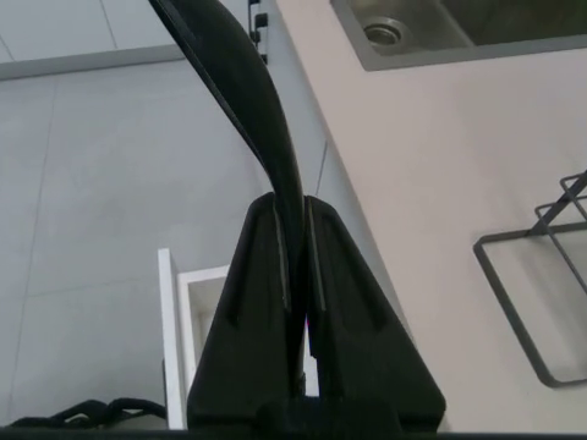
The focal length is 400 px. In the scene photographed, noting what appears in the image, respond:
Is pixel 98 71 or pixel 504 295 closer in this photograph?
pixel 504 295

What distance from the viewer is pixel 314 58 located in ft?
1.75

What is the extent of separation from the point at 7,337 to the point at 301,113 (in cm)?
111.0

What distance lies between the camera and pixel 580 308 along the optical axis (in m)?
0.36

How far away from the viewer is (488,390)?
31.2cm

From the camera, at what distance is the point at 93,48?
63.14 inches

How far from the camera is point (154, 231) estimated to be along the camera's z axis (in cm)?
129.5

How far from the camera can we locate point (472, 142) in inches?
18.58

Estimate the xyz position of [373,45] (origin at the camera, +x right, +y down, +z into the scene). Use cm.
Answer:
(10.9, -24.2, 56.3)

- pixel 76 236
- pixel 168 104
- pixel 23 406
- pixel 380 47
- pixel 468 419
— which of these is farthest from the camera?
pixel 168 104

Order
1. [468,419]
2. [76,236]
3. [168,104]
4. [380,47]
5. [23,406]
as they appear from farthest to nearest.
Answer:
[168,104]
[76,236]
[23,406]
[380,47]
[468,419]

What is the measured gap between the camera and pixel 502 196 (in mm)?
431

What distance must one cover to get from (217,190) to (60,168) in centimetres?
60.5

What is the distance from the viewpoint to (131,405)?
81.3 centimetres

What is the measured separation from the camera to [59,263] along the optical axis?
4.019ft

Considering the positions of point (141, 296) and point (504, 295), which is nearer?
point (504, 295)

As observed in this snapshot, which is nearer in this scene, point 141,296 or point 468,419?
point 468,419

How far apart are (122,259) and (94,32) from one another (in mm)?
979

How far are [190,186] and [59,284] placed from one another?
1.728ft

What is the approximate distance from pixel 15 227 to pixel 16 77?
2.593 feet

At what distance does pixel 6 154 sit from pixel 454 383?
5.622 ft

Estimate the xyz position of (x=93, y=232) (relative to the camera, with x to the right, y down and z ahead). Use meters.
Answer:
(-0.670, 0.042, 1.288)

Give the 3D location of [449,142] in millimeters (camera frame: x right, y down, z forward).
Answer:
(174, -88, 466)
